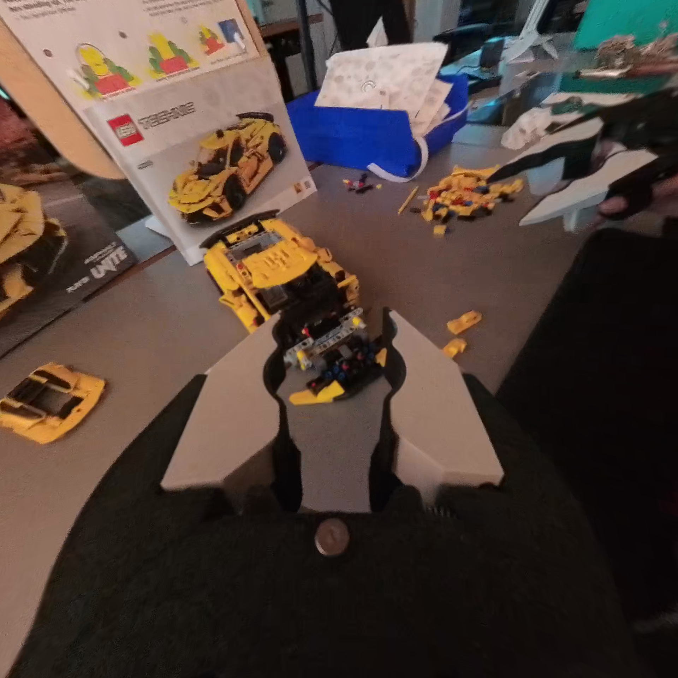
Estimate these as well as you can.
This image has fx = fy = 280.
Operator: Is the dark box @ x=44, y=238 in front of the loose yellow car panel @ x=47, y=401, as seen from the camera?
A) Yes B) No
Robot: B
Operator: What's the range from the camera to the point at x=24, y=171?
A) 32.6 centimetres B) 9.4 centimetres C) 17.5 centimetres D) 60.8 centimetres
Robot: A
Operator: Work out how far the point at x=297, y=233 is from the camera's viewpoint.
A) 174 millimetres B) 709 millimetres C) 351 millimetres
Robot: C
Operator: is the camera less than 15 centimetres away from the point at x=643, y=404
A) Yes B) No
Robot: B
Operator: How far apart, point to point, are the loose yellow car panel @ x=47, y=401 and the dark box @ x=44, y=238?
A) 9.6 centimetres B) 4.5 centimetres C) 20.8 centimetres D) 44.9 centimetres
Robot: C
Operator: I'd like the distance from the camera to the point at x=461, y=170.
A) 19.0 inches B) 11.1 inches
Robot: A
